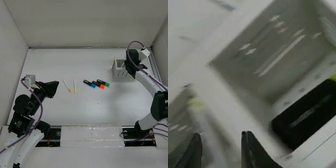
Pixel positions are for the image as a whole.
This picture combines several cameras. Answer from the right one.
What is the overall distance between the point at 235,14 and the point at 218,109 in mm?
58

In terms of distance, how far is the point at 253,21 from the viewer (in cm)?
19.7

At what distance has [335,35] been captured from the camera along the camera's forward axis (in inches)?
9.22

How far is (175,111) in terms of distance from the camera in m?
0.212

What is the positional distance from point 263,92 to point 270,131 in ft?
0.320

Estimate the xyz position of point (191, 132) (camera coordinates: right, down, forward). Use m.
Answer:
(-0.044, 0.036, 0.238)

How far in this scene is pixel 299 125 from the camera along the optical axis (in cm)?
19.5

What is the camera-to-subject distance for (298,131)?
19.3 centimetres

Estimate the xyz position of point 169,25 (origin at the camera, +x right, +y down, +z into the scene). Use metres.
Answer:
(-0.095, -0.067, 0.376)

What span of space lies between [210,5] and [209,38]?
0.172 m

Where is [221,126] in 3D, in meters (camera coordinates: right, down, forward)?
(-0.018, 0.025, 0.191)

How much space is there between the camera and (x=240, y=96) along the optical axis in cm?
21.0

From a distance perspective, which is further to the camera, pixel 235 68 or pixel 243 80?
pixel 243 80

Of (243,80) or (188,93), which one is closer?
(188,93)

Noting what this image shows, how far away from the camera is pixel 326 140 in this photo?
17.1 cm

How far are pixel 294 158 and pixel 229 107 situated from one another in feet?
0.154

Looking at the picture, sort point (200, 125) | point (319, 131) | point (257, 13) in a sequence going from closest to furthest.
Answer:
1. point (319, 131)
2. point (257, 13)
3. point (200, 125)

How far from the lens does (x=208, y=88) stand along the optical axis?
0.647 ft

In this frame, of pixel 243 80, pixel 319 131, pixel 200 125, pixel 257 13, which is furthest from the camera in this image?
pixel 243 80

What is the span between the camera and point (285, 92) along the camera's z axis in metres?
0.294

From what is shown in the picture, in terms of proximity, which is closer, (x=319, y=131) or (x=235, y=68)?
(x=319, y=131)

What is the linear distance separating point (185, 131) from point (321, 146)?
0.342 ft

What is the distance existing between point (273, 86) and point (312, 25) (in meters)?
0.066
